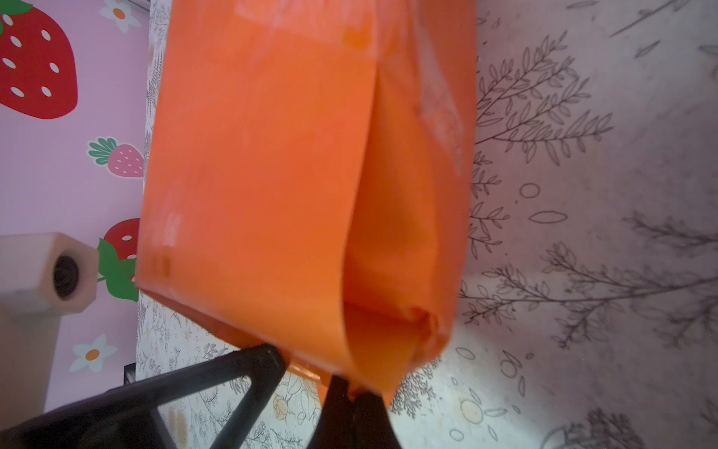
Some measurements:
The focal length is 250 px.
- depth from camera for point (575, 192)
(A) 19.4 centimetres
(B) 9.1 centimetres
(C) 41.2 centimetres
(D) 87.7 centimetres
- (B)
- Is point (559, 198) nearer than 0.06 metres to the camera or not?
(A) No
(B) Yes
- (A)
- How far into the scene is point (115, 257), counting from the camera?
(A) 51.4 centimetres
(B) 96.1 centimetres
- (A)
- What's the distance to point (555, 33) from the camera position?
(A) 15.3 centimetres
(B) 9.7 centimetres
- (B)
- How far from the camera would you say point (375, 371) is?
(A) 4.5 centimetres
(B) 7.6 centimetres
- (B)
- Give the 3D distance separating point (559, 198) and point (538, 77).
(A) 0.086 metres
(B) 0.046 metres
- (B)
